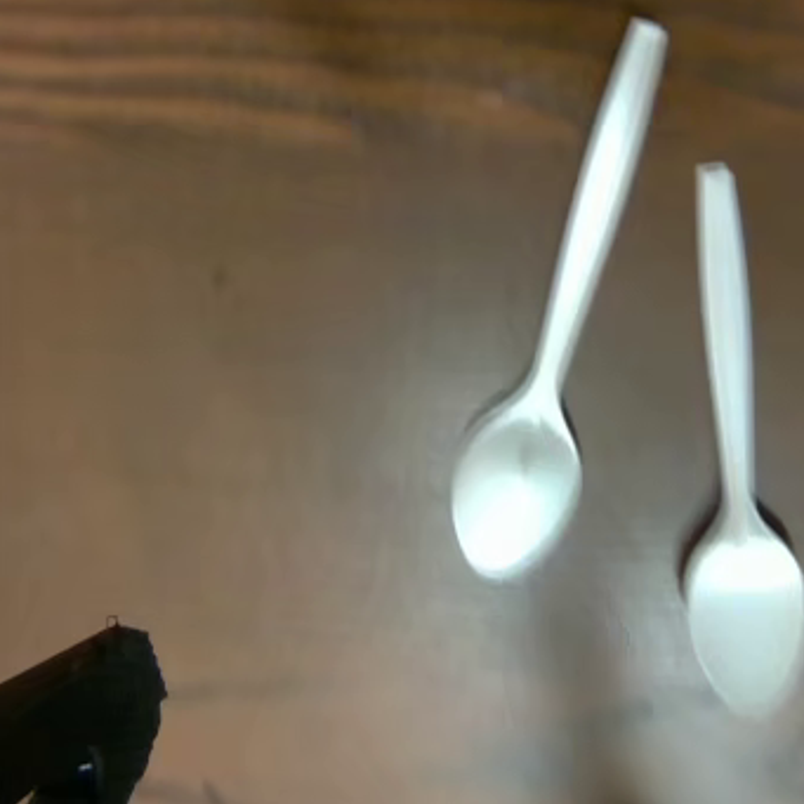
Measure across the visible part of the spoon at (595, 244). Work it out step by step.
Physical size ≈ 16.9 cm
Edge pixels: (485, 576), (666, 33)
Size in pixels = √((666 - 485)² + (576 - 33)²) = 572 px
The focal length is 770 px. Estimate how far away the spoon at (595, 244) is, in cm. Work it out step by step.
Depth = focal length × physical size / size in pixels = 770 × 16.9 / 572 = 22.7 cm
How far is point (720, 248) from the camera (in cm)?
21.5
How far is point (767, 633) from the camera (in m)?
0.251
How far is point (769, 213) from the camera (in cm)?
21.1
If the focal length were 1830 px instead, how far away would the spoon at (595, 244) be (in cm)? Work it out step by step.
Depth = focal length × physical size / size in pixels = 1830 × 16.9 / 572 = 54.1 cm
